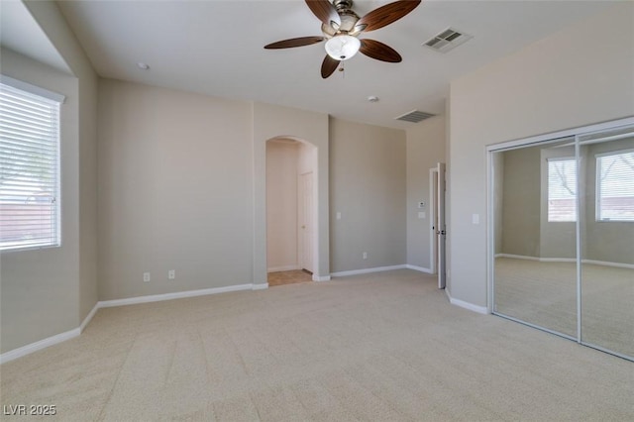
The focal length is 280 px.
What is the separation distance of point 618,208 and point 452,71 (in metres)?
2.31

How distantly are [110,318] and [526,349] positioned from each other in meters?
4.55

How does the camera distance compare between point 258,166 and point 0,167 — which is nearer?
point 0,167

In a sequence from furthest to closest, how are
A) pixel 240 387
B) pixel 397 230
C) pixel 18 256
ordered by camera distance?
pixel 397 230
pixel 18 256
pixel 240 387

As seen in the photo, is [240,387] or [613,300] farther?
[613,300]

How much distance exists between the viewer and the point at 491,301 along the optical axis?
3590mm

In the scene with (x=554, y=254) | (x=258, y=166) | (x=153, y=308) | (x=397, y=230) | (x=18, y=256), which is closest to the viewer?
(x=18, y=256)

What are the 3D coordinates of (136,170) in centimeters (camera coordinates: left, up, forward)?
(257, 57, 402)

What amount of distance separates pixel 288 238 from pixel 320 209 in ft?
5.03

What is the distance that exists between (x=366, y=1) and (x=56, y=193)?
11.3 ft

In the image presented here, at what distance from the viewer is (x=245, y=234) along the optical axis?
15.5 feet

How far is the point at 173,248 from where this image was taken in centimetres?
424

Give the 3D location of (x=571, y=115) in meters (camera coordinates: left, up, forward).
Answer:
(-2.52, 0.95, 2.81)

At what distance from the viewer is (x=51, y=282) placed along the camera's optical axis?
9.03ft

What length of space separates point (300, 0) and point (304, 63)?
105cm

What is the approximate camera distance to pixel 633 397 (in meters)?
1.96

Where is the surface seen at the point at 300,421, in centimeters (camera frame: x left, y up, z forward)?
(10, -131, 176)

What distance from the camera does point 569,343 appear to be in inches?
109

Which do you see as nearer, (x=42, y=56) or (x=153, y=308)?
(x=42, y=56)

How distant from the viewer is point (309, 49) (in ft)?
10.2

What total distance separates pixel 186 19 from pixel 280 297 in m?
3.57

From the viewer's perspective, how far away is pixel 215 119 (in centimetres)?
451

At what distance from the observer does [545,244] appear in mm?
3312
